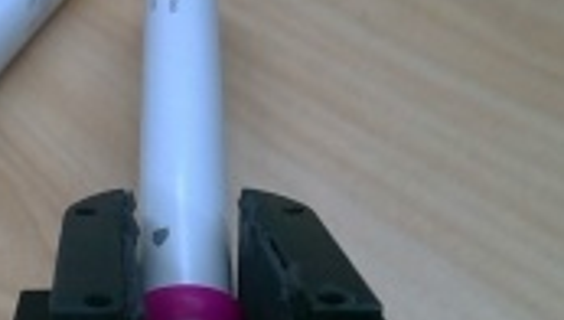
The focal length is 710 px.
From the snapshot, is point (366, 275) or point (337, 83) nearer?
point (366, 275)

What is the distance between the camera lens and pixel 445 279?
0.145 meters

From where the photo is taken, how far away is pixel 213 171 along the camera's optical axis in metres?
0.115

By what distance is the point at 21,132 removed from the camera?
0.144 metres

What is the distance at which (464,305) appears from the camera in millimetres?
142

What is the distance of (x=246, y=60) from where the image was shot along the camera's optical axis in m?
0.168

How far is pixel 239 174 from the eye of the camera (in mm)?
149

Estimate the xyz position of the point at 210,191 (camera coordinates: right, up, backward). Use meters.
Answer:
(-0.011, -0.005, -0.109)

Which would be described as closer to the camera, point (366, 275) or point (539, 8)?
point (366, 275)

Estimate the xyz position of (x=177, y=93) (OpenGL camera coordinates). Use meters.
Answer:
(-0.019, 0.012, -0.128)

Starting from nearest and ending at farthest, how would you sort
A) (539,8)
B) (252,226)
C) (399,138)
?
(252,226), (399,138), (539,8)

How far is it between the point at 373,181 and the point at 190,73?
0.046 metres

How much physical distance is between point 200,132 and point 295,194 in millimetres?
35

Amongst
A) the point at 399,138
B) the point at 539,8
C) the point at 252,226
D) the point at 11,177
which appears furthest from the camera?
the point at 539,8

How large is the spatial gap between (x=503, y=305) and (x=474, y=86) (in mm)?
55

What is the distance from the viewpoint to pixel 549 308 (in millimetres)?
146

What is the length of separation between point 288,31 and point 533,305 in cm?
8.0

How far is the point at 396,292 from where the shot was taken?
0.141 m

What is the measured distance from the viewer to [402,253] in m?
0.146

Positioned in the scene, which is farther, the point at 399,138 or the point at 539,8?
the point at 539,8

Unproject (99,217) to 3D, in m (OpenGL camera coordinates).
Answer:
(-0.024, -0.007, -0.091)

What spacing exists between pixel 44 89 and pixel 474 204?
0.094 metres

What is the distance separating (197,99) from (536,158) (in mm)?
79
